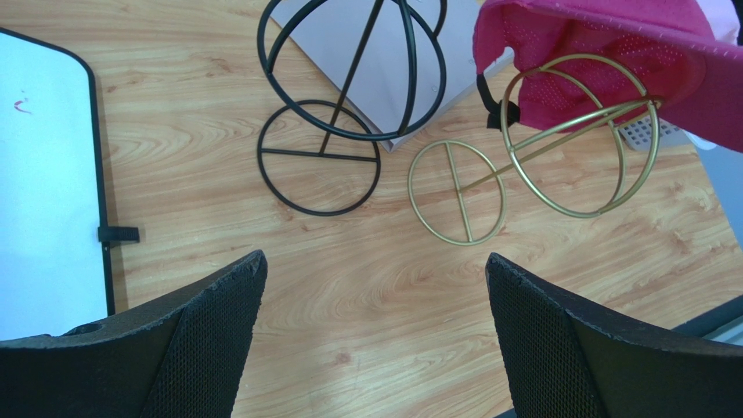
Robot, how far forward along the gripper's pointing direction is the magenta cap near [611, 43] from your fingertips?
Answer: Approximately 18.3 cm
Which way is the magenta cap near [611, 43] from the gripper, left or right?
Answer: Right
